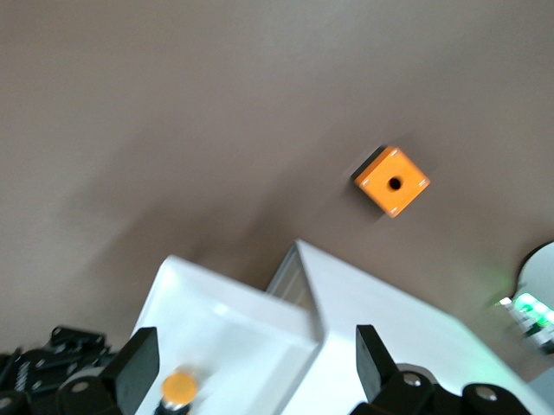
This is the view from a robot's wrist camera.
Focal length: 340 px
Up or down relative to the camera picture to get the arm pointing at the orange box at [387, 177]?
up
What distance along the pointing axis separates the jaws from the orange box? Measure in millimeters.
336 mm
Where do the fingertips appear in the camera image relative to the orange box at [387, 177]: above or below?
below
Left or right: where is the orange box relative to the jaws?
right
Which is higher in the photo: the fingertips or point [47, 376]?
the fingertips
